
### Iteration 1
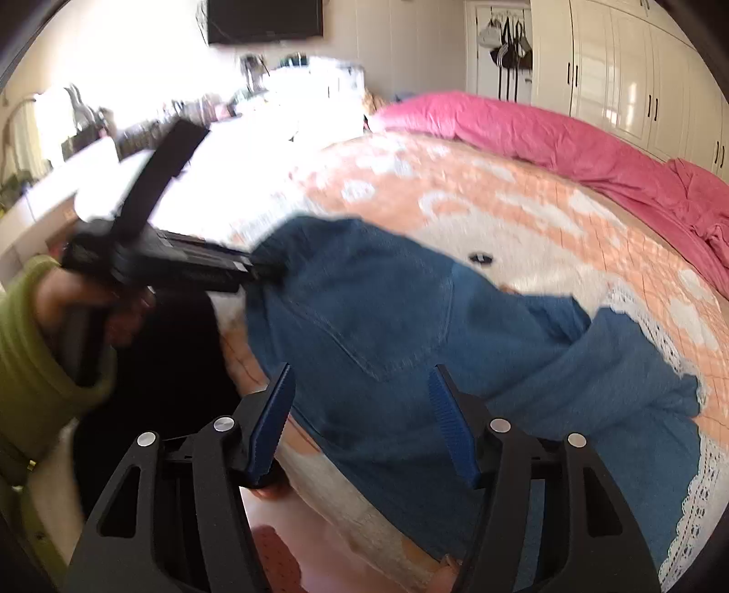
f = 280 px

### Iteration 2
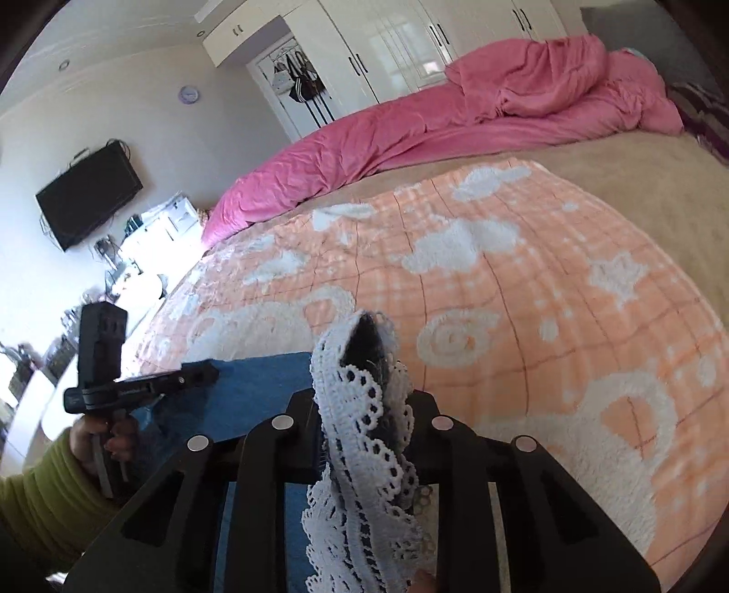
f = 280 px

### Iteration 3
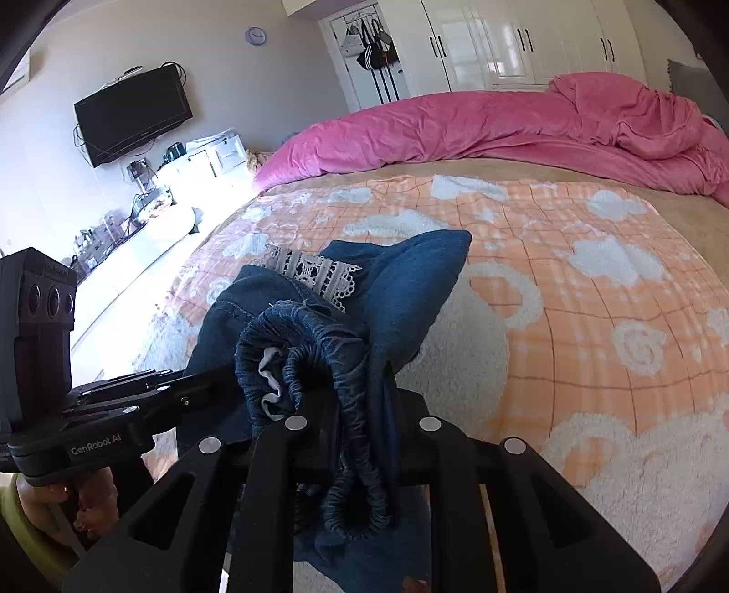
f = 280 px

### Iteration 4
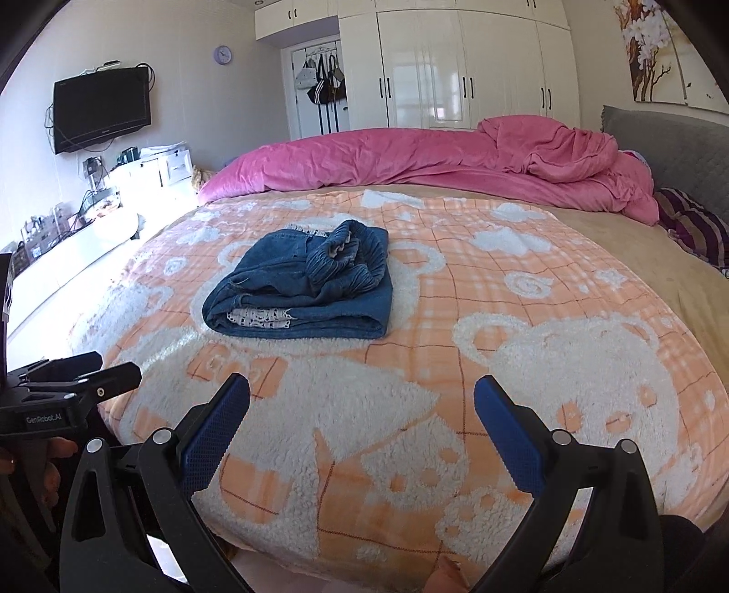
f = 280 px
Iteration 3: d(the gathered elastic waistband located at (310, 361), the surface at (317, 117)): 309.8 centimetres
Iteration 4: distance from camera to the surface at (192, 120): 162.3 centimetres
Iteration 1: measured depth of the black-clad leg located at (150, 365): 18.2 centimetres
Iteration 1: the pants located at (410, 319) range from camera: 20.2 centimetres
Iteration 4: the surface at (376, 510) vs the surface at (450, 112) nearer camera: the surface at (376, 510)
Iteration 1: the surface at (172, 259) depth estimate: 12.8 centimetres
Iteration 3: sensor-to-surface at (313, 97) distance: 237.1 centimetres
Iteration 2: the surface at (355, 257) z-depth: 38.2 centimetres
